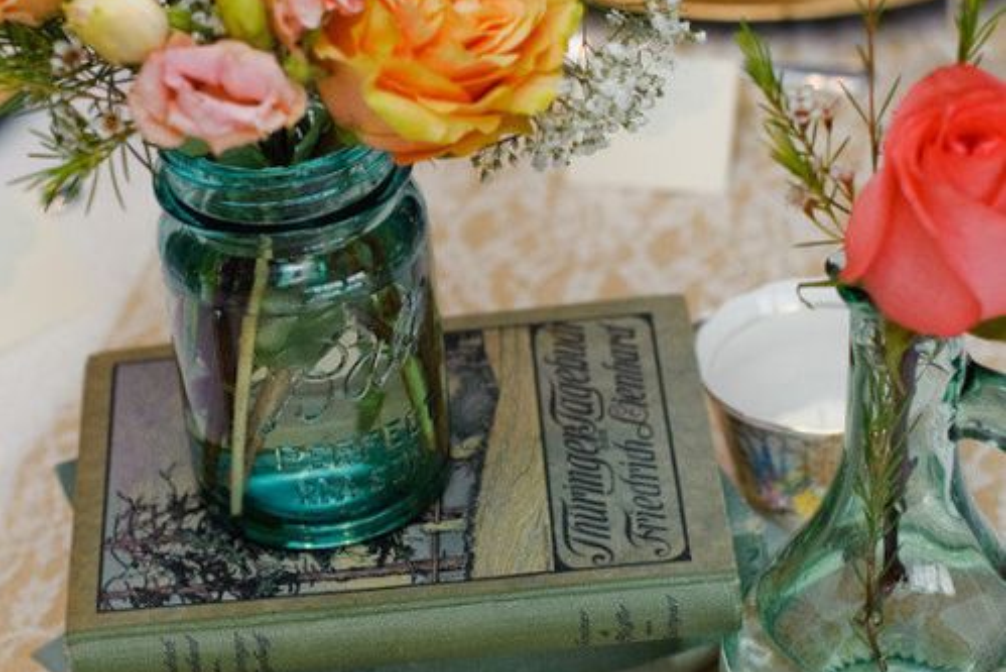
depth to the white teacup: 43 in
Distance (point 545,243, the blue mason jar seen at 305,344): 13 in
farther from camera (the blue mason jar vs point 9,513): Point 9,513
